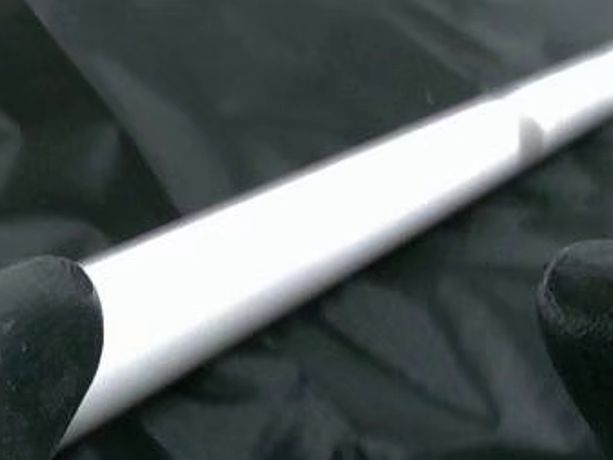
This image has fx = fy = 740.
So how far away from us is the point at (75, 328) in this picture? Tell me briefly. Maybe 86 mm.
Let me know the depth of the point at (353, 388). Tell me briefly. Roughly 217 mm from the viewpoint.
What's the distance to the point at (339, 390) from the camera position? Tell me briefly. Depth: 215 mm.
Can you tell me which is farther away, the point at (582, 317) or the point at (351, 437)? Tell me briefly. The point at (351, 437) is further away.
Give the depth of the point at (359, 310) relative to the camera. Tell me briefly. 234 mm from the camera.
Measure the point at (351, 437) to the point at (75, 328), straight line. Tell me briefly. Roughly 136 mm.
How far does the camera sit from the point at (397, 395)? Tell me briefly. The depth is 219 mm.
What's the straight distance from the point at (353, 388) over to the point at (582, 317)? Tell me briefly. About 132 mm.
